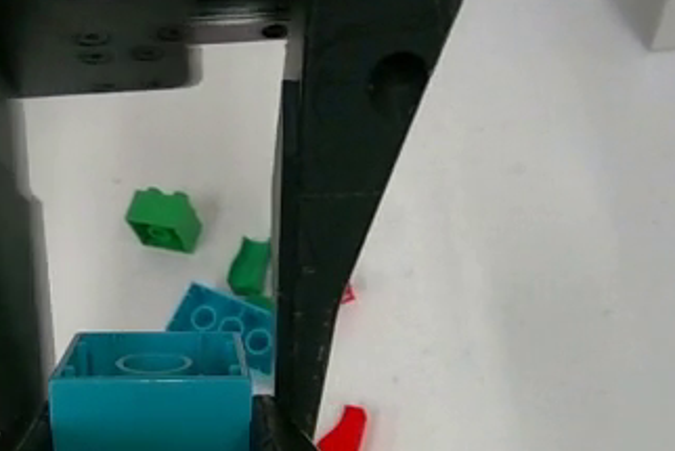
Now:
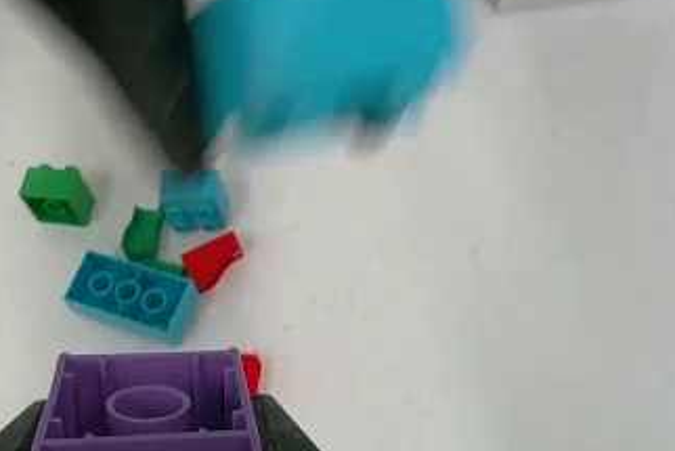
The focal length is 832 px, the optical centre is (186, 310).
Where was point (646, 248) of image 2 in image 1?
out of view
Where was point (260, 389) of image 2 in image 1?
[364, 443]
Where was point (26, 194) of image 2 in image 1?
[132, 218]
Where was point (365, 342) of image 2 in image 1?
[481, 404]
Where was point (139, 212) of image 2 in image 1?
[247, 243]
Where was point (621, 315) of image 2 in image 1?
out of view
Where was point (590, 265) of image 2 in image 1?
out of view
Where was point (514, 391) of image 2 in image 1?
out of view
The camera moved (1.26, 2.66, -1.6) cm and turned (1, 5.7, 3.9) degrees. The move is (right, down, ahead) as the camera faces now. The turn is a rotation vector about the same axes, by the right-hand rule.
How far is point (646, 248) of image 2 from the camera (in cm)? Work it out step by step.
In image 1: out of view, so can't triangulate
Depth ≈ 40.4 cm
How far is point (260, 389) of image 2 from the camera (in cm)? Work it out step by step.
In image 1: (364, 443)
Lens distortion: small
Corrected for the turn = (364, 443) rotated by (-1, -5.7, -3.9) degrees = (288, 446)
Parallax in y = 446 - 389 = 57 px
Pixels from centre = 446 - 310 = 136 px
Depth = (focal length · move down - pixels from centre · move ahead) / parallax = (832 · 2.66 - 136 · (-1.6)) / 57 = (2213.12 - (-217.6)) / 57 = 2430.72 / 57 = 42.6 cm
